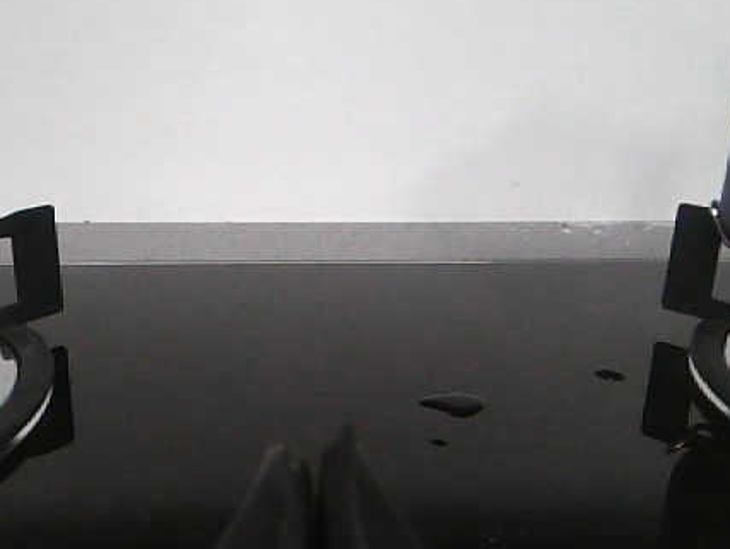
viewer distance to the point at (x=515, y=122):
0.561 m
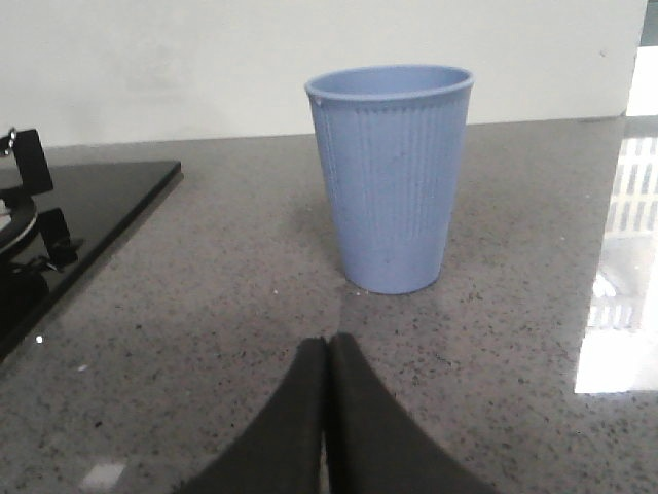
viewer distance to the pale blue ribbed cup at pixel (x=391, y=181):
0.235 m
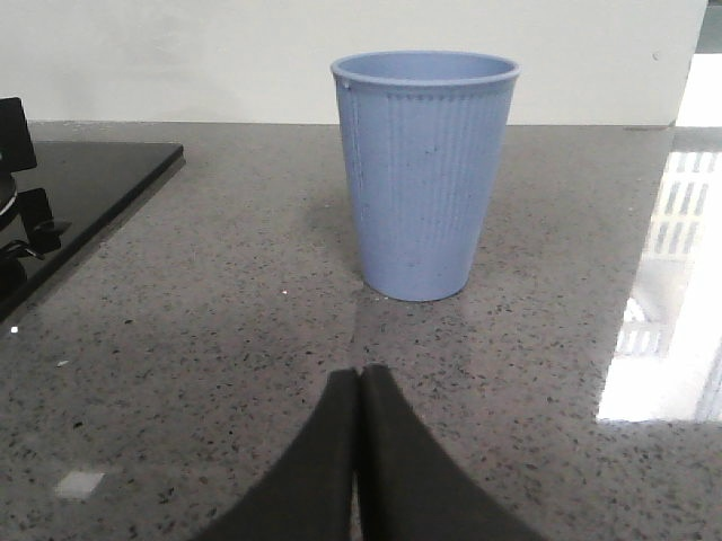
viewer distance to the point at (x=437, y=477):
0.070 m
